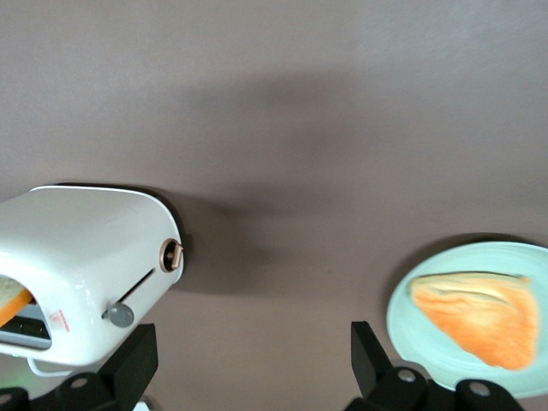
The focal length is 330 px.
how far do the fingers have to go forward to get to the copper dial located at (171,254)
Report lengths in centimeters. ~21.8 cm
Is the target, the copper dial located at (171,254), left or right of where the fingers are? left
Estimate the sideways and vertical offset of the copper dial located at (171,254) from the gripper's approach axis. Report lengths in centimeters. 11.2 cm left, 3.0 cm down
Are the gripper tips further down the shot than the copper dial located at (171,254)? yes
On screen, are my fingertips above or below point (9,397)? above
